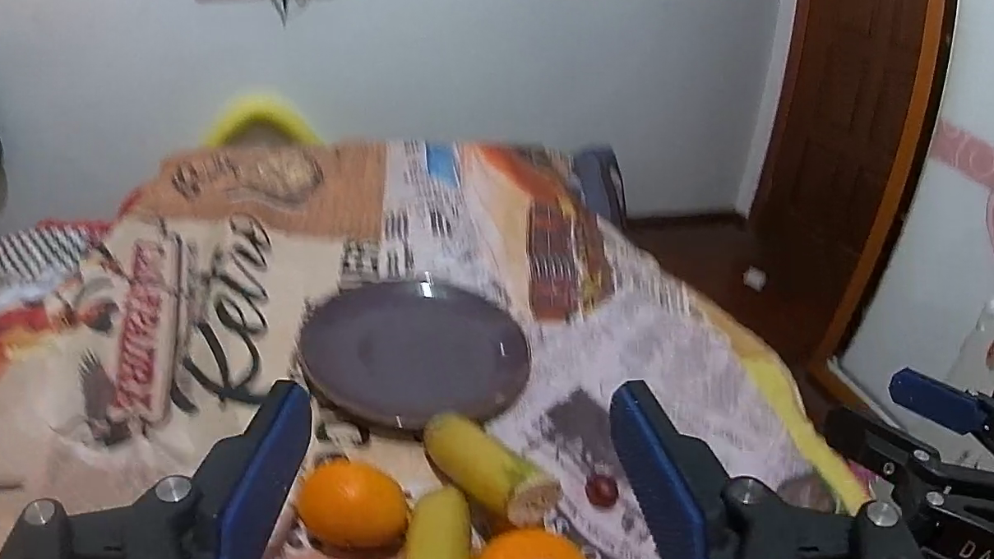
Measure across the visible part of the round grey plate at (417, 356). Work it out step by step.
Real size: about 19.3 cm
Edges: (299, 334), (528, 377)
Size in pixels = sqrt((528 - 299)^2 + (377 - 334)^2) = 233 px
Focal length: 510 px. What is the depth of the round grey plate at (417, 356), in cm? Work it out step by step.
Depth = focal length * real size / size in pixels = 510 * 19.3 / 233 = 42.2 cm
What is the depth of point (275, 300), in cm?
47.5
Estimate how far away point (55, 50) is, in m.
0.997
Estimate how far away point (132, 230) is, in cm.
49.7
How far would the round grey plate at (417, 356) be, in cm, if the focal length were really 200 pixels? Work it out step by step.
Depth = focal length * real size / size in pixels = 200 * 19.3 / 233 = 16.6 cm
